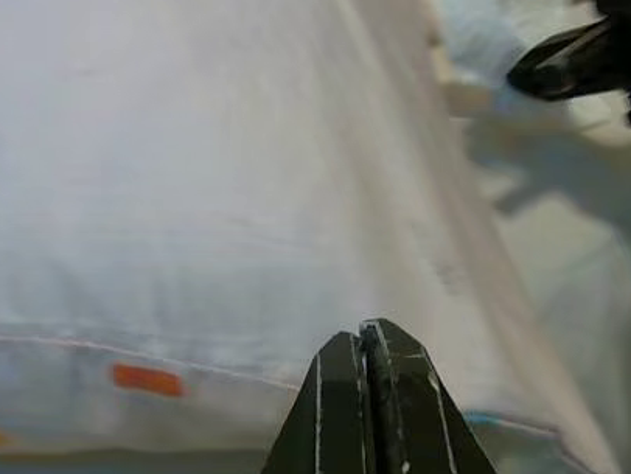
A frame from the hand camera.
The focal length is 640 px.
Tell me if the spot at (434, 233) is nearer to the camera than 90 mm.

nope

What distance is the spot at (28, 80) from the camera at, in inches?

6.2 in

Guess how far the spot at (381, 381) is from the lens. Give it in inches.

3.3 in

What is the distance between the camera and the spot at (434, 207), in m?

0.181 m

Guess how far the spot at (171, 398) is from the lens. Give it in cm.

14.3 cm

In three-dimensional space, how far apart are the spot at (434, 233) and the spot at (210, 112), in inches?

2.6 in

